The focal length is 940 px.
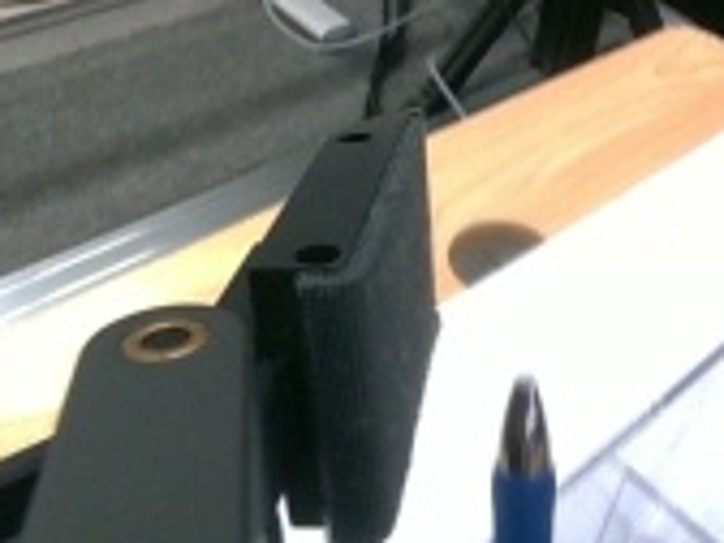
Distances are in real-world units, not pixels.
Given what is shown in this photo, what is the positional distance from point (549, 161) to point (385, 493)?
0.378m

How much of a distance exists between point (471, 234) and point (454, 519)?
154mm

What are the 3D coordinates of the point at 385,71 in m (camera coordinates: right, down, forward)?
(0.045, -0.333, 1.581)

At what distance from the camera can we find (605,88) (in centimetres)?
50.4

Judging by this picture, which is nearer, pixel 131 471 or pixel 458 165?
pixel 131 471

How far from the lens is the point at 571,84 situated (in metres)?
0.504

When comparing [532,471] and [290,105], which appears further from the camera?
[290,105]

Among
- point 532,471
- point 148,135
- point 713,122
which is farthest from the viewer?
point 148,135

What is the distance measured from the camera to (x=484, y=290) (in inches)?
14.24

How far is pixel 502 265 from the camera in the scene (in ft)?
1.315

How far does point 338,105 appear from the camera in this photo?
59.69 inches

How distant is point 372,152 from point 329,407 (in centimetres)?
3.2

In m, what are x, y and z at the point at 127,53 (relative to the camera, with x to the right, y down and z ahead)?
(-0.356, -0.342, 1.576)

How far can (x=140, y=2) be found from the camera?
169.0 cm

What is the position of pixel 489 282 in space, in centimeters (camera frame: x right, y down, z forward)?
(5.0, 0.4, 36.6)

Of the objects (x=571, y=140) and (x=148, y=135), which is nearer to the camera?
(x=571, y=140)

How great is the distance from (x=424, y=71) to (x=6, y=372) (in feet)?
4.285

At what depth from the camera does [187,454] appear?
0.068 m

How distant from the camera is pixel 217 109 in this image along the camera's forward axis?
1488mm

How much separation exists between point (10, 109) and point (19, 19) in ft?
0.743

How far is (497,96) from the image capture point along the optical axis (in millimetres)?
1543

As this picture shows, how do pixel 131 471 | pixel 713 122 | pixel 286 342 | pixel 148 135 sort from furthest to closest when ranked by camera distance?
pixel 148 135, pixel 713 122, pixel 286 342, pixel 131 471

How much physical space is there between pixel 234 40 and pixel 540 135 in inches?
48.49
